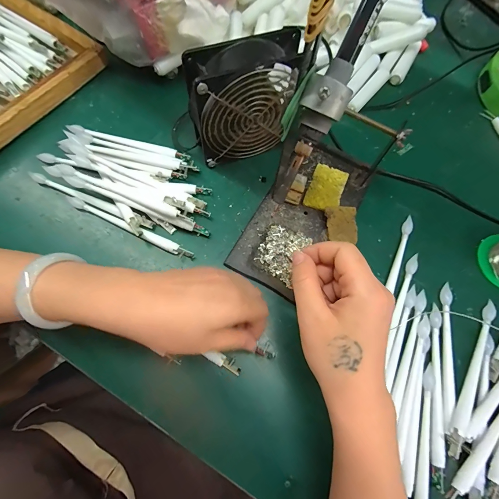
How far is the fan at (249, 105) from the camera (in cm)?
29.9
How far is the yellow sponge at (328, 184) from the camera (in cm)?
32.6
